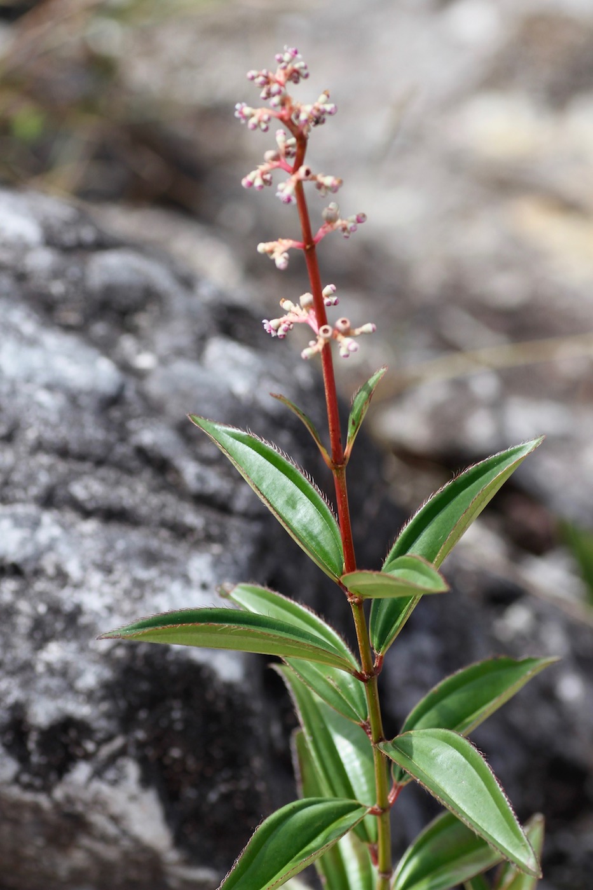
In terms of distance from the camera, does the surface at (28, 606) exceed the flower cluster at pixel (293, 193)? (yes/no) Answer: yes
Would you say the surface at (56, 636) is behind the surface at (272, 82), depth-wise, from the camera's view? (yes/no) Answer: yes
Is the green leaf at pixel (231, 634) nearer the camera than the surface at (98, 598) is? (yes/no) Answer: yes
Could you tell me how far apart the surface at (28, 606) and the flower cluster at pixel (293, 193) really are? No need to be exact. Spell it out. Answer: one hundred seventy-one millimetres
